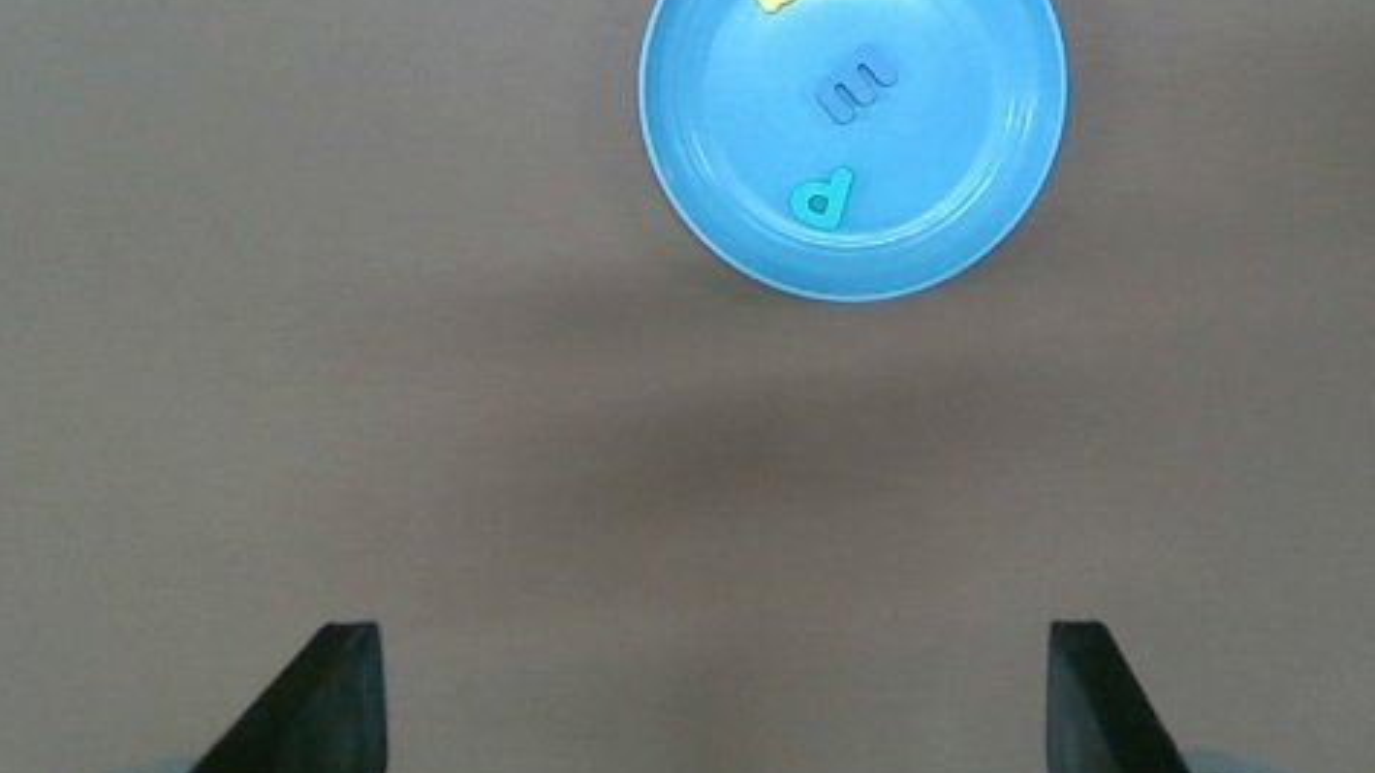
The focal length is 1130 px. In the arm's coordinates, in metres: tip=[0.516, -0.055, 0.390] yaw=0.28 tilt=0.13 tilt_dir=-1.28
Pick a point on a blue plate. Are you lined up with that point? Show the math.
Blue plate: pixel (856, 56)
Where the gripper would land: (767, 178)
Error right in the picture ≈ 0.044 m
Error up in the picture ≈ 0.057 m
Picture right, in the arm's axes = (cos(yaw), sin(yaw)) = (cos(0.28), sin(0.28)) = (0.961, 0.276)
Picture up, in the arm's axes = (-sin(yaw), cos(yaw)) = (-0.276, 0.961)
Move = error right * picture right + error up * picture up = 0.044 * (0.961, 0.276) + 0.057 * (-0.276, 0.961) = (0.027, 0.067) m
Target = tip + move = (0.516, -0.055) + (0.027, 0.067) = (0.543, 0.012) m
Length of the move = sqrt(0.027^2 + 0.067^2) = 0.072 m
Lined up (within 0.02 m)? 0.072 >= 0.02, so no
